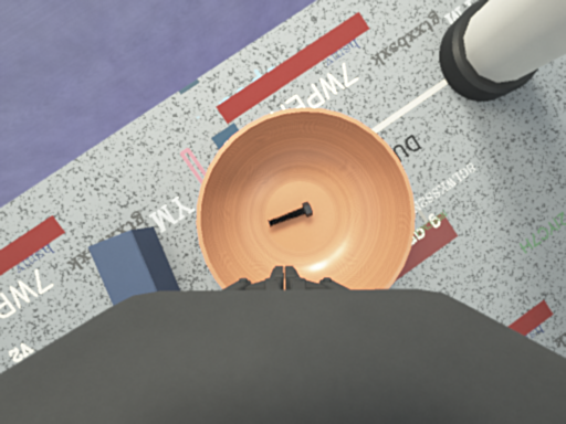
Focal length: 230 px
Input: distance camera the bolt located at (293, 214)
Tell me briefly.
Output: About 8.2 inches from the camera.
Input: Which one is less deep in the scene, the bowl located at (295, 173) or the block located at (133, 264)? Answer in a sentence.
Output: The block sits closer.
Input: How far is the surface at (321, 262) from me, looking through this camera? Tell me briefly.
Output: Approximately 8.5 inches.
